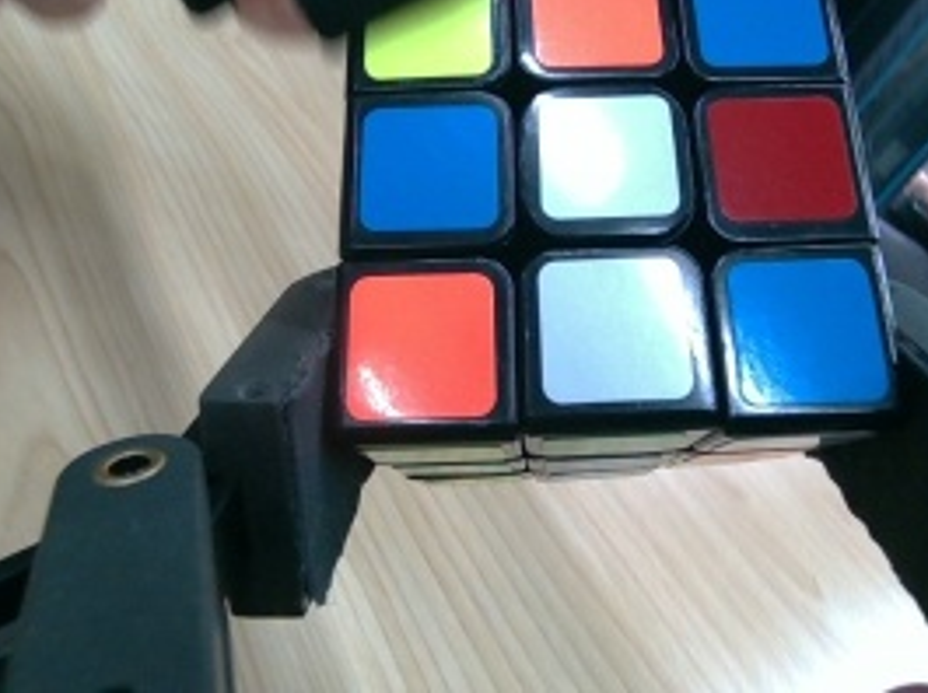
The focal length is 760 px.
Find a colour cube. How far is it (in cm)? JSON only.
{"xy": [618, 316], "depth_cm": 7.6}
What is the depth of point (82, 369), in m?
0.174
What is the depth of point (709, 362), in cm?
7.5
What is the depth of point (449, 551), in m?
0.191
